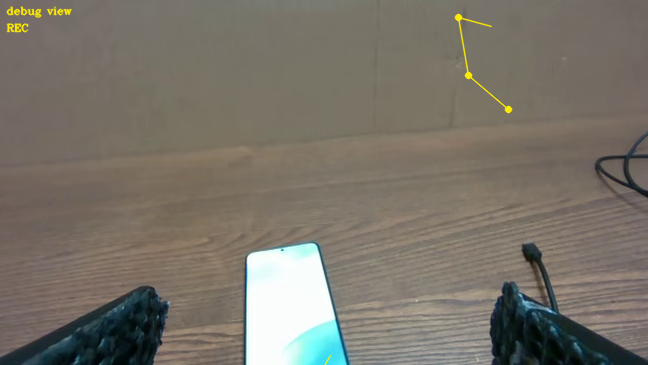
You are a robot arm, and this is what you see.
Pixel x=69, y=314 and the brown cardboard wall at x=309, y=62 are 44.9 cm apart.
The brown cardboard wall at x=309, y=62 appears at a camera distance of 56.6 cm.
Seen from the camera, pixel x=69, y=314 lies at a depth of 31.1 cm.
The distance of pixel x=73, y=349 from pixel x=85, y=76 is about 60.4 cm.
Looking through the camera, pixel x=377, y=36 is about 55.6 cm away.
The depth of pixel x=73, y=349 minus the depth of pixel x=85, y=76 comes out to -47.5 cm.
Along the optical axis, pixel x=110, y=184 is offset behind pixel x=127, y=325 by 43.4 cm.
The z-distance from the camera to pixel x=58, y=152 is 59.2 cm.
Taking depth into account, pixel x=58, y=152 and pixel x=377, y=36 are 56.2 cm apart.
